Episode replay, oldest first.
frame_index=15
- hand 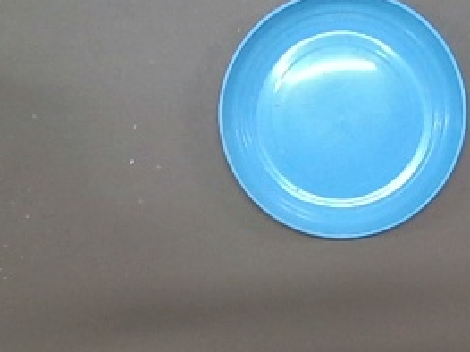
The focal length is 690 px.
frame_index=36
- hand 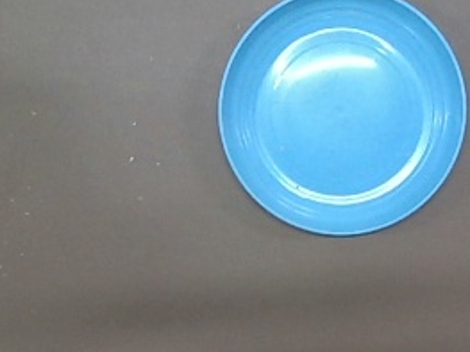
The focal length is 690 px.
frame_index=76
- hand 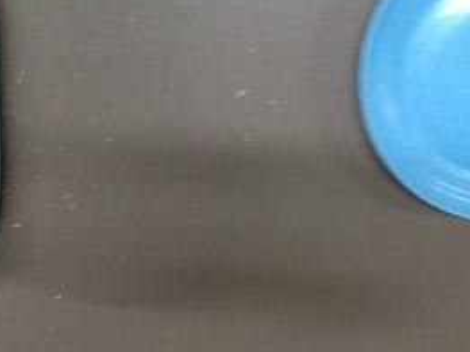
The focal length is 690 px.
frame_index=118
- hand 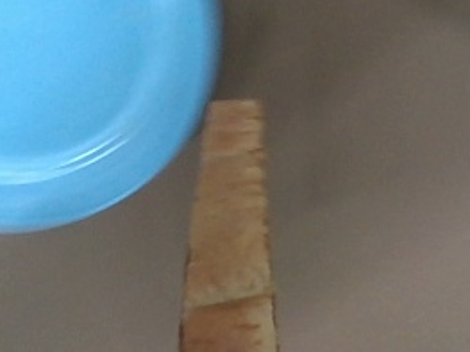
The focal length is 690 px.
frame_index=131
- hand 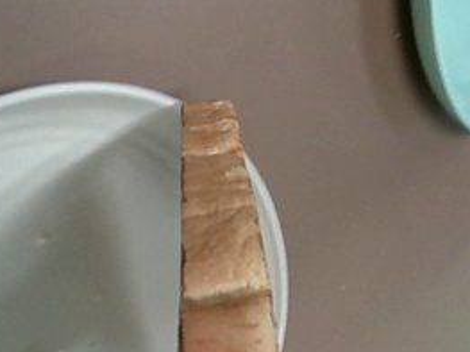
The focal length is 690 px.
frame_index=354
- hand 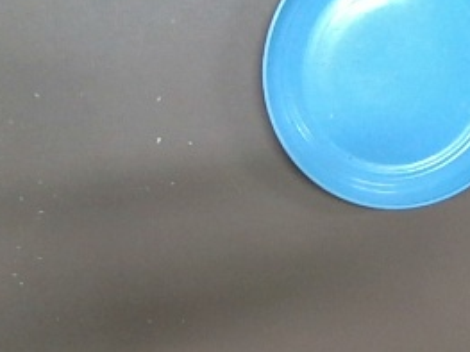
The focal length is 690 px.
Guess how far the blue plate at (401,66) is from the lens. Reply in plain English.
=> 19.8 in from the camera.
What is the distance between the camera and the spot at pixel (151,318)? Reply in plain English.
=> Looks like 21.4 in.
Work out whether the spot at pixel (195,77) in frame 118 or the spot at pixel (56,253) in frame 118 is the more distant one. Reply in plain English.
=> The spot at pixel (56,253) in frame 118 is deeper.
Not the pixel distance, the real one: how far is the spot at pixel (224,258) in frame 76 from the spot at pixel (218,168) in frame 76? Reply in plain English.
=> They're about 2.7 in apart.
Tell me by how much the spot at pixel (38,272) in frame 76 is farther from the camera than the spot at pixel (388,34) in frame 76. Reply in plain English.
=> Something like 3.2 in.
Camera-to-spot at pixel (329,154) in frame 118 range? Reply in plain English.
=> I'd estimate 15.2 in.
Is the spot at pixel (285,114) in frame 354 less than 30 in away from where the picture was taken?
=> yes
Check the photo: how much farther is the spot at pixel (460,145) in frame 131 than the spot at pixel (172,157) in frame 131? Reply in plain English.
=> Just about 7.0 in.
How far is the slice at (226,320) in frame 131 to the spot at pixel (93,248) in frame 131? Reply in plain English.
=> Close to 5.0 in.
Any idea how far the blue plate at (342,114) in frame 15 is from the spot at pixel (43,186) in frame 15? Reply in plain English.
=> About 10.2 in, straight-line.
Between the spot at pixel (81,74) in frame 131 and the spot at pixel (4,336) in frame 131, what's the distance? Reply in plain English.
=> The distance is about 3.6 in.
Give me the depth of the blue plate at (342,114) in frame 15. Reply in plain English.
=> 22.4 in from the camera.
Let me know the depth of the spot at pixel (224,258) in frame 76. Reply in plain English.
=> Depth: 20.5 in.
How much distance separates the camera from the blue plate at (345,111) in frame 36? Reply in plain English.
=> 22.4 in from the camera.
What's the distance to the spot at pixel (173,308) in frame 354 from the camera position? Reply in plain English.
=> Around 21.3 in.
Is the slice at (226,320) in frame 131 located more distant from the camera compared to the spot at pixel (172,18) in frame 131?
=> no
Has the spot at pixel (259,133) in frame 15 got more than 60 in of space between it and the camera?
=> no
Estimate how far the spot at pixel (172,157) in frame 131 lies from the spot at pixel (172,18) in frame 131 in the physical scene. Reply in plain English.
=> It comes to 2.1 in.
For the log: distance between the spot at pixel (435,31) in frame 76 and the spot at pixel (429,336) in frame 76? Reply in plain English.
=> Straight line: 9.0 in.
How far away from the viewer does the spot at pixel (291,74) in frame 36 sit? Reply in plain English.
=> About 22.4 in from the camera.
